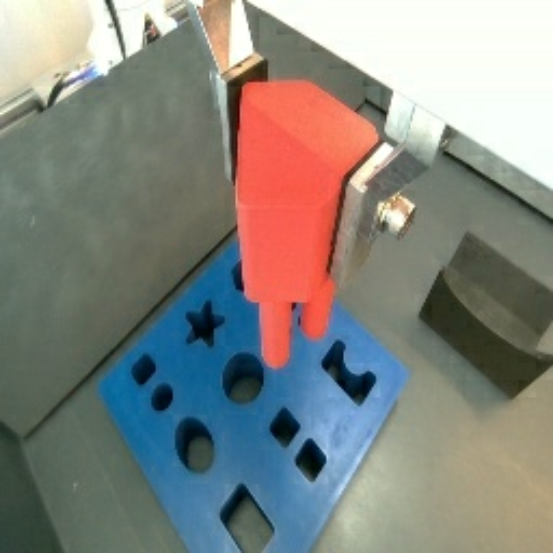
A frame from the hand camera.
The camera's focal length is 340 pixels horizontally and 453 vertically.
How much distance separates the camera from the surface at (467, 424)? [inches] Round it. Around 15 inches.
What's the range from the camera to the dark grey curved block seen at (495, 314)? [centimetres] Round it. Around 42 centimetres.
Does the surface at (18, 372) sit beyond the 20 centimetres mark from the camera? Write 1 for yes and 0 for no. 1
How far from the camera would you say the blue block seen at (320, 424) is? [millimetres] Around 325 millimetres.
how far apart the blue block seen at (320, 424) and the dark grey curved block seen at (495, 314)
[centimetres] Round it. Around 26 centimetres.
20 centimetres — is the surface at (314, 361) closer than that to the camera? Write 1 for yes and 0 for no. 0
